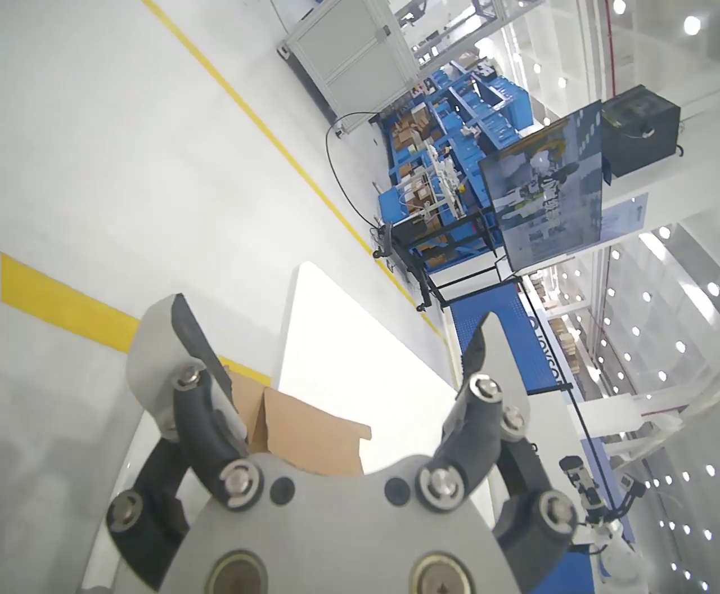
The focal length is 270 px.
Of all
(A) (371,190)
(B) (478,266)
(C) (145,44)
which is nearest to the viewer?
(C) (145,44)

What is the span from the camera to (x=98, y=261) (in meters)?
0.65

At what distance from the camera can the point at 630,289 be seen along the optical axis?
4.24 metres

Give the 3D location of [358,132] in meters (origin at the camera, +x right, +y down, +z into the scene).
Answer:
(0.186, -2.267, 3.542)

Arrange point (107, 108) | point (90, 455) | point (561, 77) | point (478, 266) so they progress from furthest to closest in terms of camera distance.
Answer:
point (561, 77) > point (478, 266) > point (107, 108) > point (90, 455)

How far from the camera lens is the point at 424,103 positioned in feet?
16.34

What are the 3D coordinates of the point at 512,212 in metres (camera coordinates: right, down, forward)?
(1.425, -0.758, 2.226)

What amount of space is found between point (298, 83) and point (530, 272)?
312.0 cm

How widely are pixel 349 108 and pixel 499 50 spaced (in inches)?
172.21

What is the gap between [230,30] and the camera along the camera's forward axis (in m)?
1.52

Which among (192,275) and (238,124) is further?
(238,124)

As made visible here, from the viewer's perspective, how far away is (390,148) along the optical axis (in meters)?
5.04

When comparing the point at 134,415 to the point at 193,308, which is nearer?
the point at 134,415

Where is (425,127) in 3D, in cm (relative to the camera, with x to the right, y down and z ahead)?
(144.5, -309.9, 467.0)

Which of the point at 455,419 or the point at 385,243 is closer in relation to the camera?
the point at 455,419

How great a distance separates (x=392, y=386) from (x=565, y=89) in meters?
6.31

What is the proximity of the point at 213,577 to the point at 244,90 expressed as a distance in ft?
6.38

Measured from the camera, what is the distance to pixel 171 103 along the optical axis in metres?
0.98

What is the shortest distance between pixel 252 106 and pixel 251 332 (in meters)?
1.32

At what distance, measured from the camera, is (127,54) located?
86.0 centimetres

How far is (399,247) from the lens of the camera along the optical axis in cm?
271.5

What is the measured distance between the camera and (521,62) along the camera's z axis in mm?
4512

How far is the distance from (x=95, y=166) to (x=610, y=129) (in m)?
4.06
